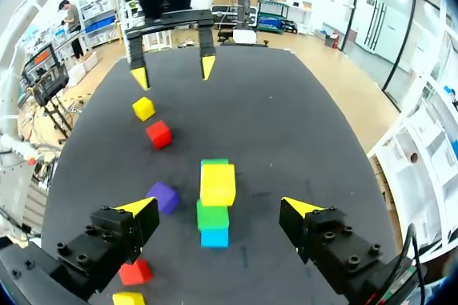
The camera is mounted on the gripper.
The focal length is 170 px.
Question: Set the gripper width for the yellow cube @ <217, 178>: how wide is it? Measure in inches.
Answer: 1.2in

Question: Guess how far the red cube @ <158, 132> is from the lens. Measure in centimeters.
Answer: 25.7cm

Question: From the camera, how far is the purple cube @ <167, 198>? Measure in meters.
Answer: 0.193m

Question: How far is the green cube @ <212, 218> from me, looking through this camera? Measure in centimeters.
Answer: 15.4cm

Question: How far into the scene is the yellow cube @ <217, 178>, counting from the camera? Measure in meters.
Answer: 0.149m

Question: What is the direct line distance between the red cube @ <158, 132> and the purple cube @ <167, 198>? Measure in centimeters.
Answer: 11.2cm

